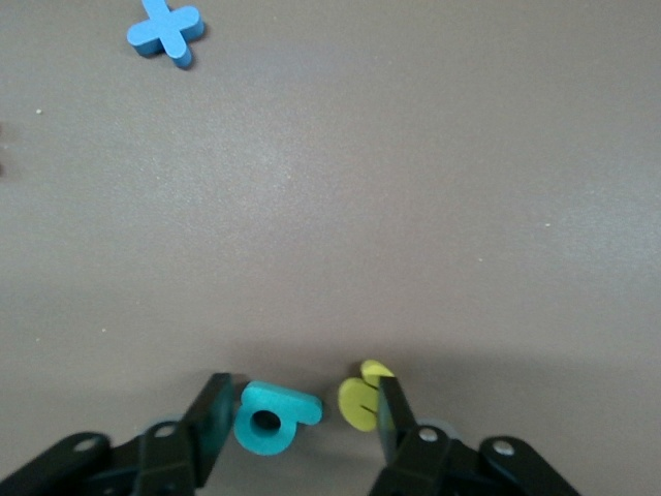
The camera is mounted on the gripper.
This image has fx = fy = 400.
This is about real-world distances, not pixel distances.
distance from the point at 156,16 to the point at 20,223 is roughly 102mm
The range from the camera to the point at 94,282 is 163mm.
The distance between the lens and the point at 416,452 is 105mm.
